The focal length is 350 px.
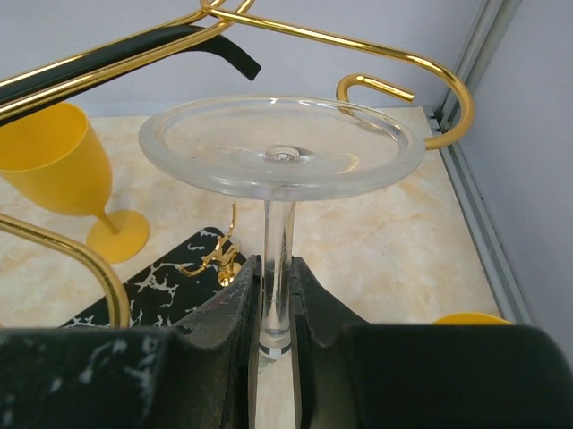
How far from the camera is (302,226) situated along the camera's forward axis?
42.6 centimetres

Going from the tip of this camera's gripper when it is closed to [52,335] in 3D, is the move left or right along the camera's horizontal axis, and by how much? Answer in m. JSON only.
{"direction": "left", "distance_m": 0.019}

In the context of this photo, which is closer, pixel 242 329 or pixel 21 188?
pixel 242 329

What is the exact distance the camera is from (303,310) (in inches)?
3.57

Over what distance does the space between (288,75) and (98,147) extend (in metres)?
0.316

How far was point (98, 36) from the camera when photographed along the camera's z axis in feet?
1.554

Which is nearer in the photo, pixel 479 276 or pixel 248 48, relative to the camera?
pixel 479 276

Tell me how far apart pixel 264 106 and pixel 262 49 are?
40.0 cm

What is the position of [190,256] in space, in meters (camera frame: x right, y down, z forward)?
(-0.105, 0.042, 0.384)

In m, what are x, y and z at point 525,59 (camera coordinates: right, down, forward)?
(0.280, -0.185, 0.404)

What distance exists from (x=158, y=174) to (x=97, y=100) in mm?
195

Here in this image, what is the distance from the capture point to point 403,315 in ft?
1.189

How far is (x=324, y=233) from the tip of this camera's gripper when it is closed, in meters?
0.275

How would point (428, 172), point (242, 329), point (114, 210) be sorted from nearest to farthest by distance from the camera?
1. point (242, 329)
2. point (114, 210)
3. point (428, 172)

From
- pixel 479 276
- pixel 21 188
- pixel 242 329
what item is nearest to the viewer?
pixel 242 329

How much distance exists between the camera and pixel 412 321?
358 mm

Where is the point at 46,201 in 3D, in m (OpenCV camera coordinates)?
(-0.208, -0.014, 0.300)

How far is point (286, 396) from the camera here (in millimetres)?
320

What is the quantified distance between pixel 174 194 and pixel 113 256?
4.22 inches

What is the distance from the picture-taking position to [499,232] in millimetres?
446

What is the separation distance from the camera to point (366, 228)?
16.65 inches

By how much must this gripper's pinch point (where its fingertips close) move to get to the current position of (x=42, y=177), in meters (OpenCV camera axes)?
(-0.188, -0.052, 0.123)

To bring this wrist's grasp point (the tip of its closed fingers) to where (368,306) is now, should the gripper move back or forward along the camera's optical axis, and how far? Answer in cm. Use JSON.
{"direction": "forward", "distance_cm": 21.9}

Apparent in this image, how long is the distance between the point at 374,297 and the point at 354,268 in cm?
3.8

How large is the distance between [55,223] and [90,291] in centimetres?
11.5

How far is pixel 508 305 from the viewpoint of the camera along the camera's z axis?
376 millimetres

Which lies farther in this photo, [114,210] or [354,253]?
[114,210]
